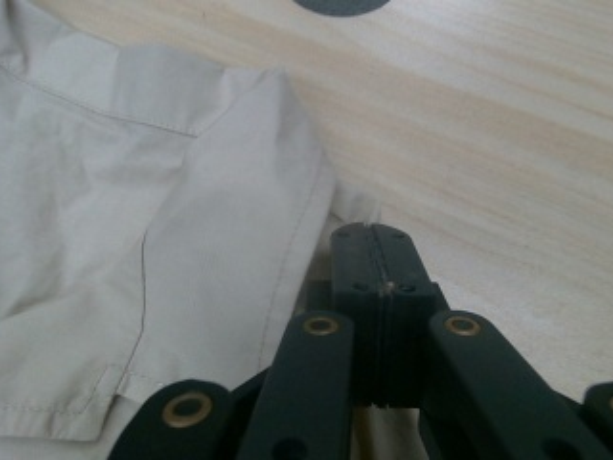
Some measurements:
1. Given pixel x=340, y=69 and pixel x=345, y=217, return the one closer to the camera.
The closer one is pixel x=345, y=217.
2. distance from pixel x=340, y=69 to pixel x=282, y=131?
Roughly 5.5 centimeters in a straight line.
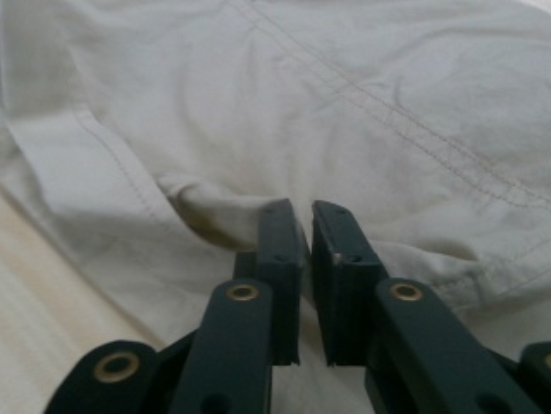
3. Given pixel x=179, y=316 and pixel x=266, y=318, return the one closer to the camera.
The closer one is pixel x=266, y=318.
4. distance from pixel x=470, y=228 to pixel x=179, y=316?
Roughly 11.0 centimeters in a straight line.
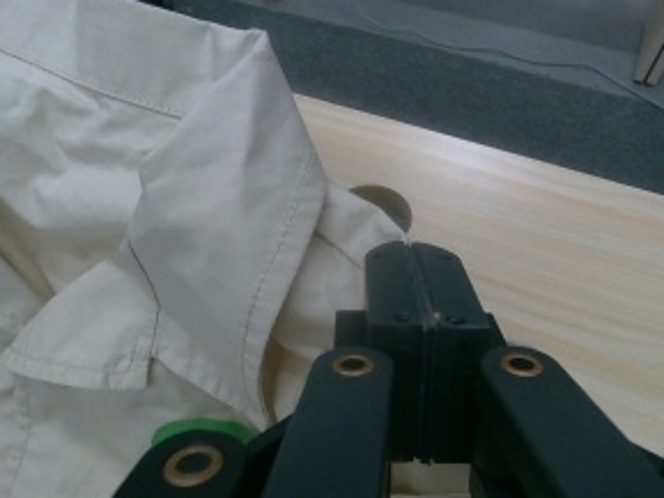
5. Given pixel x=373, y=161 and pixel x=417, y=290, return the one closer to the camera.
The closer one is pixel x=417, y=290.
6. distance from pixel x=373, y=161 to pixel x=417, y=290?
Roughly 24.9 centimeters in a straight line.
